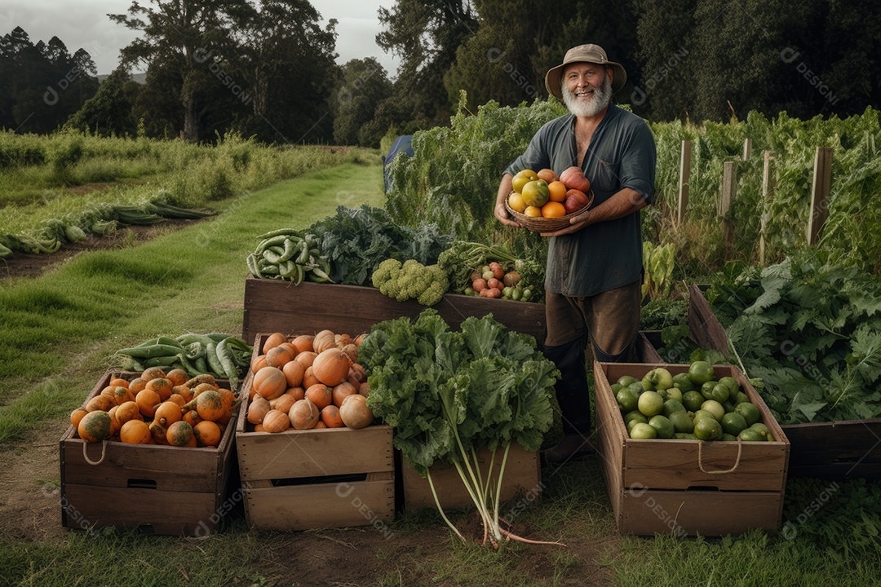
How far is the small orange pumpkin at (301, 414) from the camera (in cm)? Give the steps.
Edges: (287, 413), (319, 413)
Physical span ~ 17.3 cm
Span in the image = 319 - 287 = 32 px
Focal length ~ 680 px
Distance from the camera = focal length * physical span / span in the image = 680 * 17.3 / 32 = 367.6 cm
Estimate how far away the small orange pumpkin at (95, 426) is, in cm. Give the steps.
Edges: (77, 428), (112, 428)
Physical span ~ 18.2 cm
Span in the image = 112 - 77 = 35 px
Distance from the camera = focal length * physical span / span in the image = 680 * 18.2 / 35 = 353.6 cm
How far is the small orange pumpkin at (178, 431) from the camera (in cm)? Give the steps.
Edges: (166, 434), (193, 434)
Physical span ~ 14.9 cm
Span in the image = 193 - 166 = 27 px
Distance from the camera = focal length * physical span / span in the image = 680 * 14.9 / 27 = 375.3 cm
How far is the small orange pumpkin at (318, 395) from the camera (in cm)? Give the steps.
Edges: (305, 396), (332, 396)
Physical span ~ 15.4 cm
Span in the image = 332 - 305 = 27 px
Distance from the camera = focal length * physical span / span in the image = 680 * 15.4 / 27 = 387.9 cm
